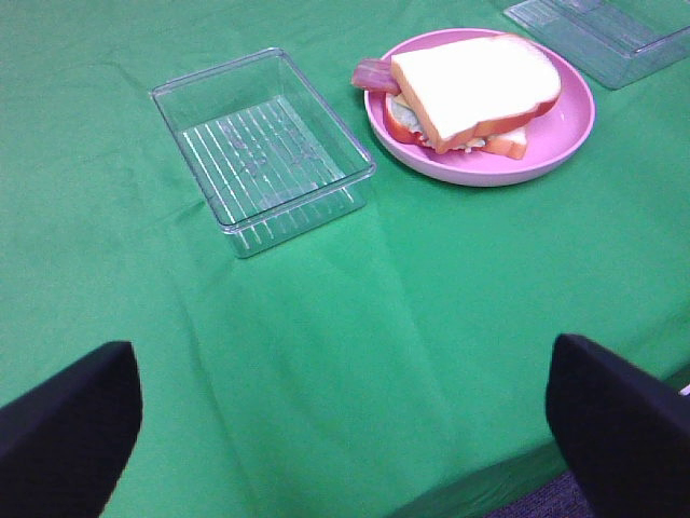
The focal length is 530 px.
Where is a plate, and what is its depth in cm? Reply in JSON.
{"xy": [559, 132], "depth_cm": 49.9}
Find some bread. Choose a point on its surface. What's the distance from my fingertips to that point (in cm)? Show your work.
Where the fingertips would meet: at (342, 375), depth ≈ 12.1 cm
Bread: at (478, 86), depth ≈ 47.8 cm
Forward = object depth - fingertip depth = 47.8 - 12.1 = 35.7 cm
Right of the fingertips ≈ 12.1 cm
Down from the fingertips ≈ -16.4 cm
Straight-line distance = √(forward² + right² + down²) = √(35.7² + 12.1² + (-16.4)²) = 41.1 cm
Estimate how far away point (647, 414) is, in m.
0.087
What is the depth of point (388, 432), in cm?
34.6
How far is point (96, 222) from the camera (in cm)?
45.6
